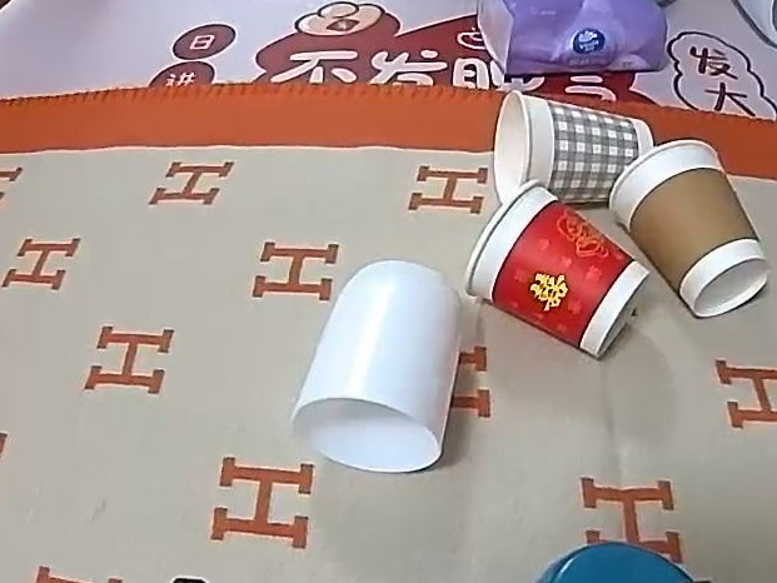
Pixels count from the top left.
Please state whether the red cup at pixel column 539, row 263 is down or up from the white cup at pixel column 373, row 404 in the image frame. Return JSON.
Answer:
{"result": "up"}
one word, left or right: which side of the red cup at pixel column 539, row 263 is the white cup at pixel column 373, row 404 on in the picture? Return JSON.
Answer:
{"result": "left"}
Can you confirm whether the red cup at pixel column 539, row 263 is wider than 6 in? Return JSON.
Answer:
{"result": false}
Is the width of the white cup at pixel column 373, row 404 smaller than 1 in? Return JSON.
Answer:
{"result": false}
